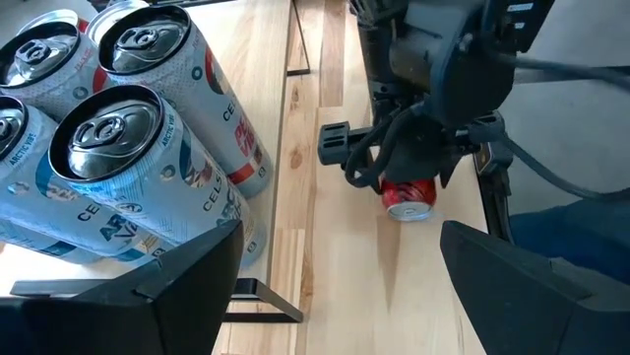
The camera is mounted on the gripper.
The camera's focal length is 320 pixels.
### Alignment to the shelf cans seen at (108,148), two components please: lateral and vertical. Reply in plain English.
10.0 centimetres left and 2.2 centimetres up should do it.

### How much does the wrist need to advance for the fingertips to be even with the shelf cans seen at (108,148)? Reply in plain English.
I'd say 3.5 centimetres.

